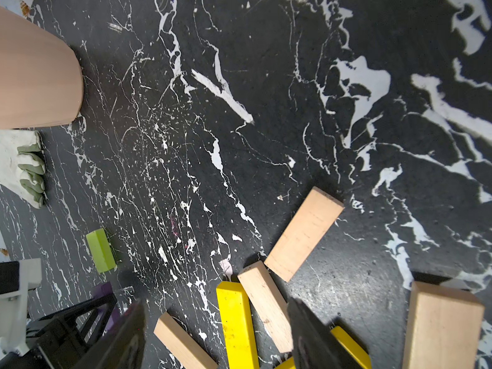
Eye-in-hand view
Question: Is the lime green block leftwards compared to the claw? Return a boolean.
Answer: True

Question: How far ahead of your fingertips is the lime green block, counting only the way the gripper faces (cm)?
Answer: ~18.9 cm.

